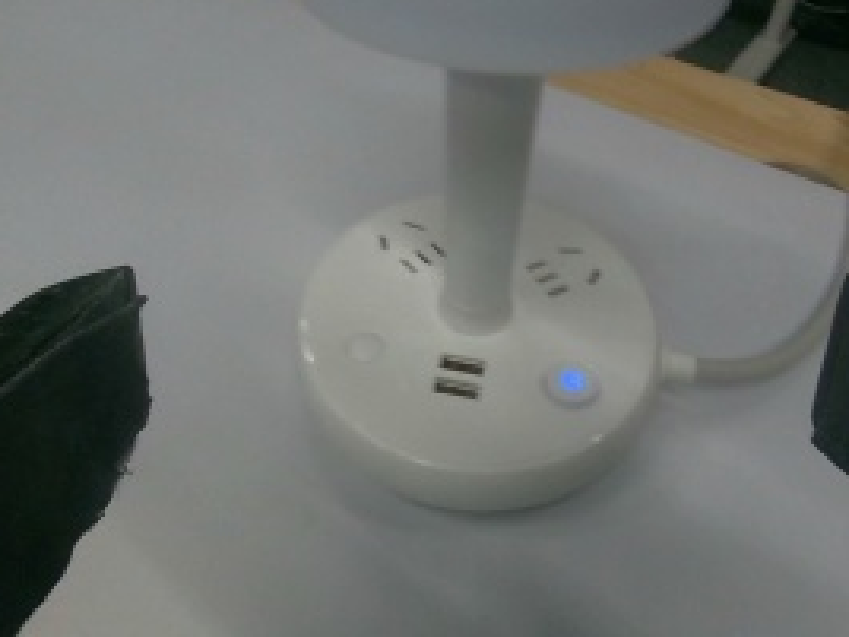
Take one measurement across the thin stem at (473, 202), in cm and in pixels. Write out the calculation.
Physical size ≈ 2.0 cm
Opposite edges: (446, 200), (522, 207)
Size in pixels = √((522 − 446)² + (207 − 200)²) = 76 px
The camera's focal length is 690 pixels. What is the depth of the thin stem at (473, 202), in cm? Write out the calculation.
Depth = focal length × physical size ÷ size in pixels = 690 × 2.0 ÷ 76 = 18.2 cm
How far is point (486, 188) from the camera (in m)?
0.177
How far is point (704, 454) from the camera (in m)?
0.219
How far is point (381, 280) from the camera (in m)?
0.231
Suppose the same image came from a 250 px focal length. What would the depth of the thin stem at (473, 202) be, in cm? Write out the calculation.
Depth = focal length × physical size ÷ size in pixels = 250 × 2.0 ÷ 76 = 6.6 cm
